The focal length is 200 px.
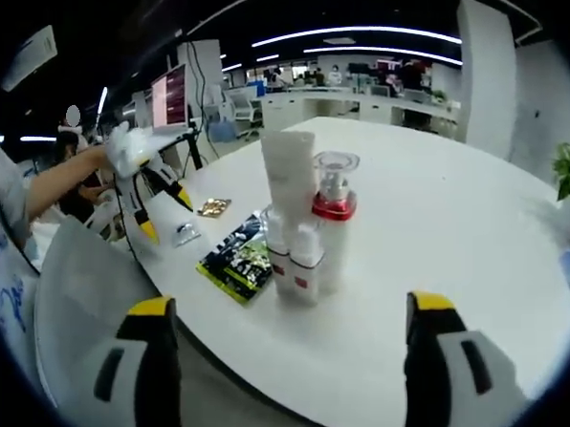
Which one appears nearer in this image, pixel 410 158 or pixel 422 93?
pixel 410 158

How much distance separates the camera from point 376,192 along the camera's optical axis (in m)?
0.402

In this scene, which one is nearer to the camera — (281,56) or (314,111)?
(314,111)

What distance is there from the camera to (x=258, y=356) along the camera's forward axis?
0.177 metres

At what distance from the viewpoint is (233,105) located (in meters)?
3.165

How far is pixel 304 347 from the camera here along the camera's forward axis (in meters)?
0.182

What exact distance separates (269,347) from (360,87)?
16.161 feet

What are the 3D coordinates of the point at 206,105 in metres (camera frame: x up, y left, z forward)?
(2.202, 1.637, 3.477)

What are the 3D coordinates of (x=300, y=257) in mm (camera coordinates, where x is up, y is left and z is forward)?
(-39, -14, 177)

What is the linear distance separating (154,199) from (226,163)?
0.259 metres

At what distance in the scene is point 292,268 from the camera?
19.3cm

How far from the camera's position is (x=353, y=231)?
12.51 inches

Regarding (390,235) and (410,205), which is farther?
(410,205)

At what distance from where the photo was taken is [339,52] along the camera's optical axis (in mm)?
3823

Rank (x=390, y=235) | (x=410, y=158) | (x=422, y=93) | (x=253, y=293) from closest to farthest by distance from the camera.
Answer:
1. (x=253, y=293)
2. (x=390, y=235)
3. (x=410, y=158)
4. (x=422, y=93)

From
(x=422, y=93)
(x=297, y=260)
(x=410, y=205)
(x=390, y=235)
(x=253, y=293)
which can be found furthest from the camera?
(x=422, y=93)

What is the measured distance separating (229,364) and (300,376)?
7.8 cm

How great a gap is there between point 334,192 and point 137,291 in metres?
0.344

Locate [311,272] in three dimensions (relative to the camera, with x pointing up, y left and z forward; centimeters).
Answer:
(-5.6, -2.4, 18.3)

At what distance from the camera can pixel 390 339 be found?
169 millimetres

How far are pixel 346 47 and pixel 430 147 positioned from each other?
16.809ft

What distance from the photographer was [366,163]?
52.1cm

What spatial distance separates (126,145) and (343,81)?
5.436m
